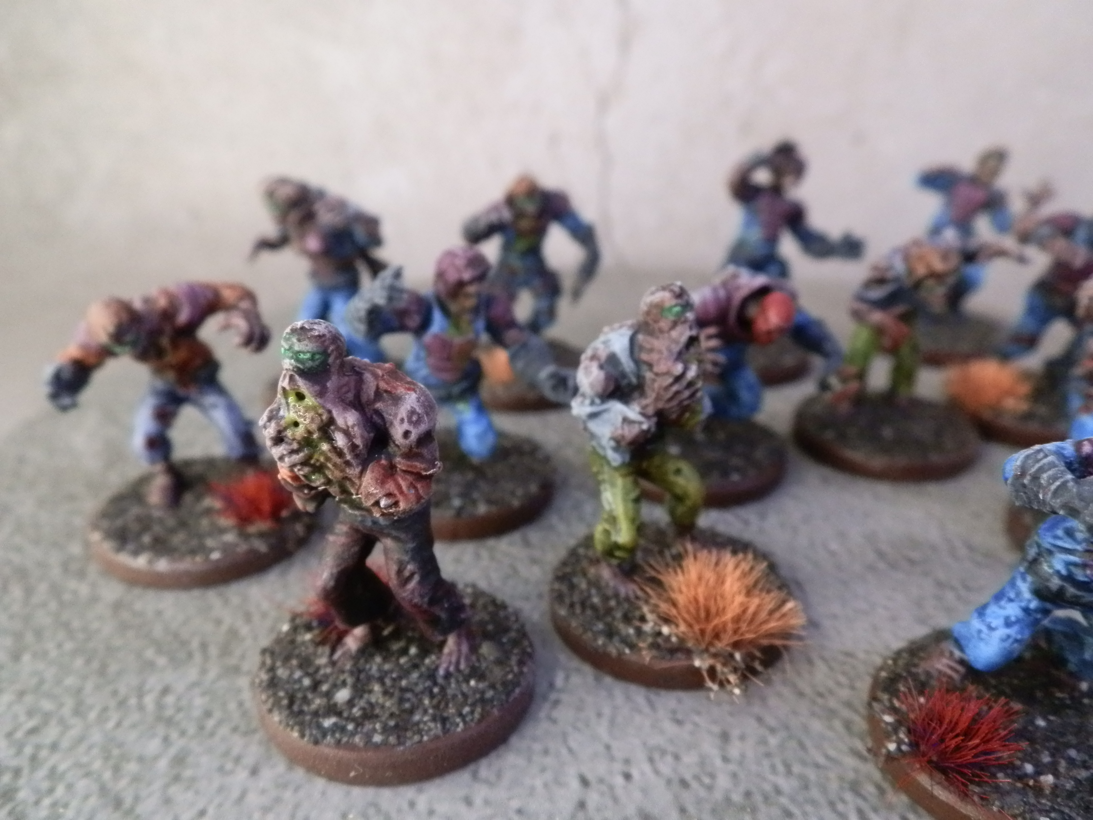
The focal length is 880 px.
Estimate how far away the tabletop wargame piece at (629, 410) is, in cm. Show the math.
Opposite edges: (606, 328), (738, 693)
Actual size ≈ 3.7 cm
Size in pixels = √((738 - 606)² + (693 - 328)²) = 388 px
Depth = focal length · actual size / size in pixels = 880 · 3.7 / 388 = 8.4 cm
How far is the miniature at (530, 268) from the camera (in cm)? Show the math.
Opposite edges: (492, 203), (575, 301)
Actual size ≈ 2.0 cm
Size in pixels = √((575 - 492)² + (301 - 203)²) = 128 px
Depth = focal length · actual size / size in pixels = 880 · 2.0 / 128 = 13.8 cm
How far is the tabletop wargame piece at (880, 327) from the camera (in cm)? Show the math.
Opposite edges: (913, 240), (913, 480)
Actual size ≈ 3.3 cm
Size in pixels = 480 - 240 = 240 px
Depth = focal length · actual size / size in pixels = 880 · 3.3 / 240 = 12.1 cm
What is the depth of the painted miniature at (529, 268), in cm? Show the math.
Opposite edges: (496, 199), (577, 299)
Actual size ≈ 2.0 cm
Size in pixels = √((577 - 496)² + (299 - 199)²) = 129 px
Depth = focal length · actual size / size in pixels = 880 · 2.0 / 129 = 13.6 cm
